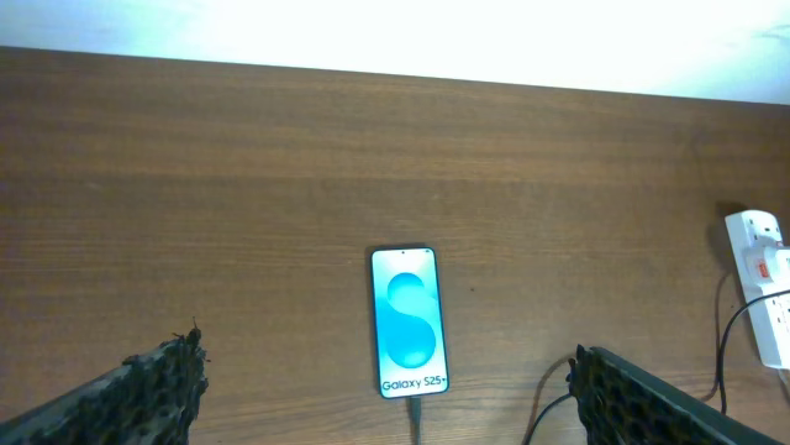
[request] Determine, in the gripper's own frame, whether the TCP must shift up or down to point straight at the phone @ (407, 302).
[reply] down
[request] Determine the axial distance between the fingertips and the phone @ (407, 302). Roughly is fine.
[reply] about 0.29 m
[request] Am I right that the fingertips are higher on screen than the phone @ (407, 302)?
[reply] no
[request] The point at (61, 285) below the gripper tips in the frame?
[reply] no
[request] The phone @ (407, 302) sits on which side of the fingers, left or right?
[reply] right
